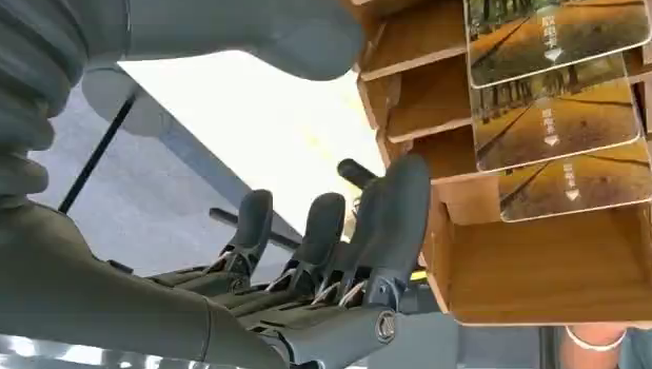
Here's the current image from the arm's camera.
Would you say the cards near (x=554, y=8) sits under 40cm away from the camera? yes
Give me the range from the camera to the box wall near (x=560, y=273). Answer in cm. approximately 22.4cm
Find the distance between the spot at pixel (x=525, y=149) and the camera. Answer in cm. approximately 16.6cm
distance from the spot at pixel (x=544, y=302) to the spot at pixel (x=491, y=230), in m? approximately 0.053m
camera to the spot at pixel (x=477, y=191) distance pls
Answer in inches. approximately 9.7in
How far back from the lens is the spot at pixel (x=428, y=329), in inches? approximately 41.2in
